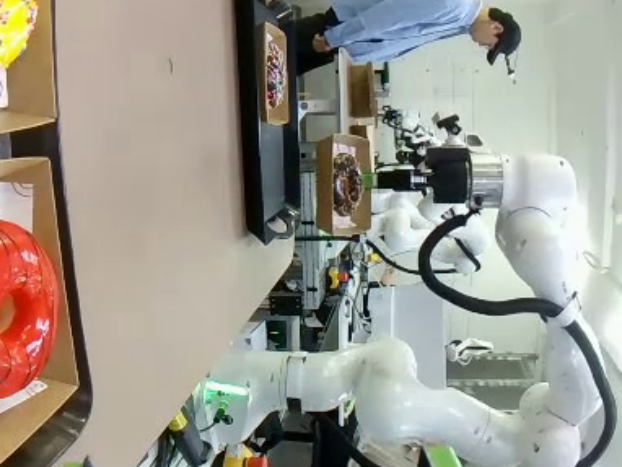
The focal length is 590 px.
The point at 33,121 is at a depth of 30.3 cm.
Between the point at 173,231 and the point at 280,171, the nearer to the camera turns out to be the point at 173,231.
Compared with the point at 20,46, the point at 20,153 is farther from the lens by 5.4 cm.
Between the point at 54,368 and the point at 194,379, the object deeper in the scene is the point at 194,379.
The estimated distance from the point at 173,231 to the point at 33,121 is 29.9 cm.
